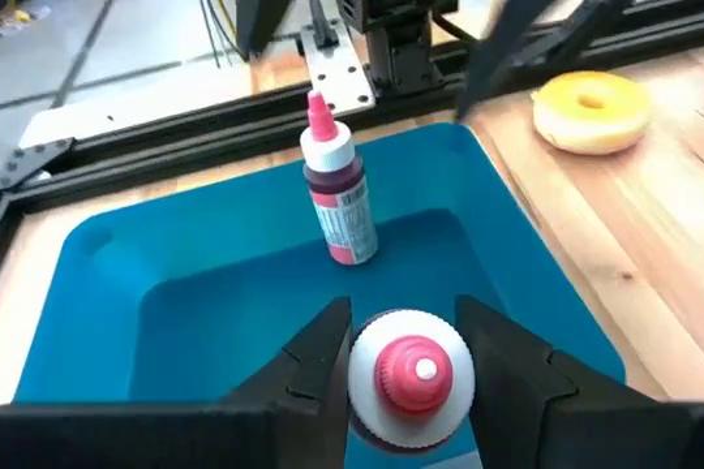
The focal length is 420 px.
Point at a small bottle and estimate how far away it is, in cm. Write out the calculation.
Position in the image: (334, 171)
Edge pixels: (308, 182), (362, 172)
Apparent size = sqrt((362 - 308)^2 + (182 - 172)^2) = 55 px
Actual size: about 3.0 cm
Distance from the camera = focal length * actual size / apparent size = 420 * 3.0 / 55 = 22.9 cm
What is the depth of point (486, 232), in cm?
27.1
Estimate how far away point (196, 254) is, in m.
0.293
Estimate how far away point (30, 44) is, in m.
2.785
